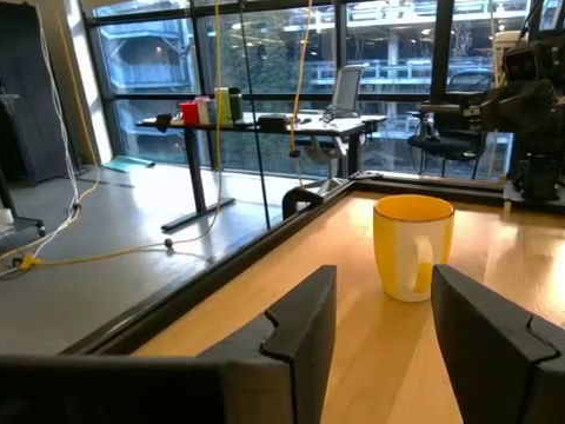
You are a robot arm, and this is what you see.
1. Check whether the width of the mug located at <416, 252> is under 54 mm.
no
